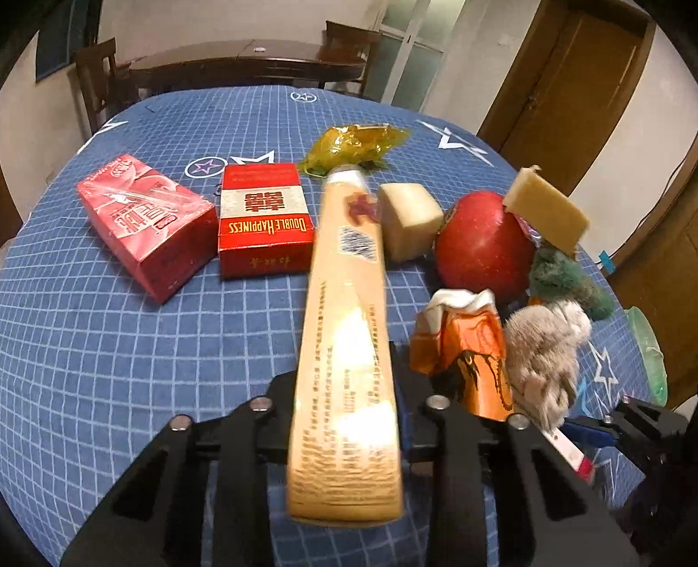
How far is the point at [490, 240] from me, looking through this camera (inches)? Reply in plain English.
Relative to the camera, the point at [490, 240] sits at a depth of 5.2in.
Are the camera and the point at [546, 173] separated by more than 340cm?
no
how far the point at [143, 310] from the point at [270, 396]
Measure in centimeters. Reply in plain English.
The straight-line distance between the point at [143, 310] and the point at [270, 396] is 9.2cm.
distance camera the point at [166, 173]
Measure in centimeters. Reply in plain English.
The camera sees the point at [166, 173] at a depth of 18.2cm.
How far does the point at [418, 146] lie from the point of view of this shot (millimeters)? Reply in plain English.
From the lens, the point at [418, 146] is about 320mm away.
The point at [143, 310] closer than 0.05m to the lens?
no
